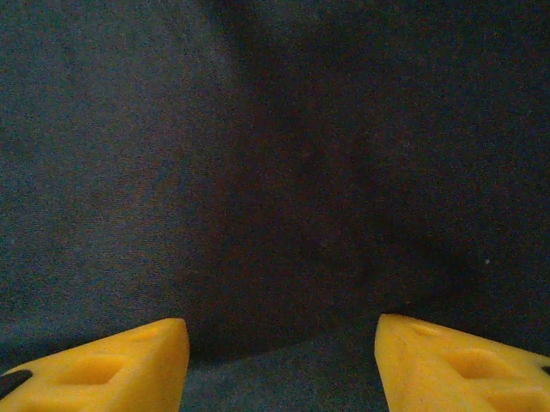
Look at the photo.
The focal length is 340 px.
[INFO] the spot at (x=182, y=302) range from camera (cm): 11.1
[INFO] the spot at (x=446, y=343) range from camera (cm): 7.1
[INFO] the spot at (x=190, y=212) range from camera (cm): 11.1
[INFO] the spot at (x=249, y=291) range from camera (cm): 10.5
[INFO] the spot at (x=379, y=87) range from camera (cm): 9.2
